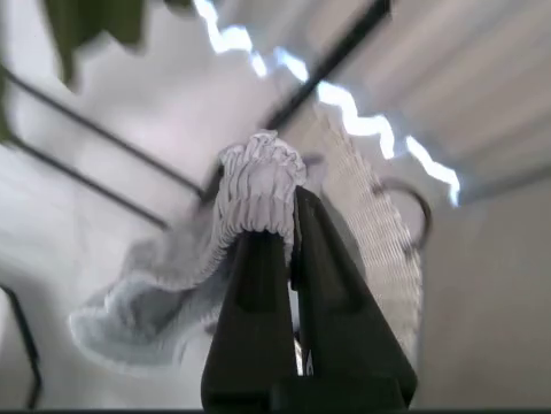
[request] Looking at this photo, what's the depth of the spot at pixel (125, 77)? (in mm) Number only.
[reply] 1042
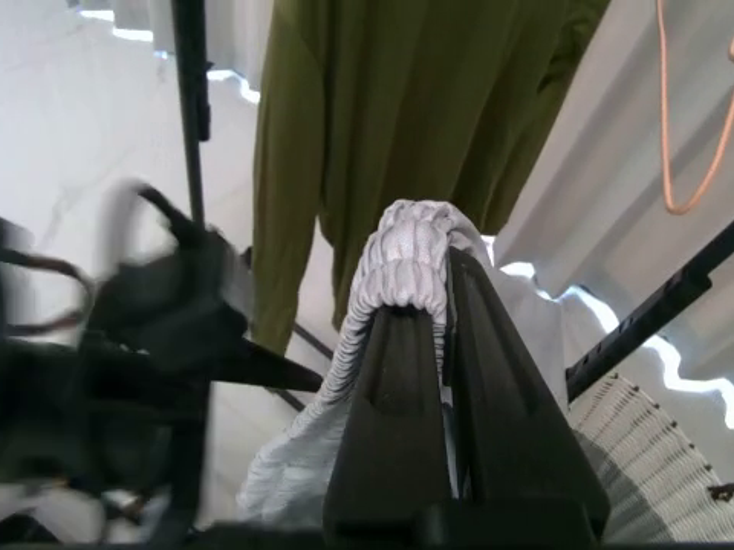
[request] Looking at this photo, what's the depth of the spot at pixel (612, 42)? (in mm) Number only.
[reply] 949
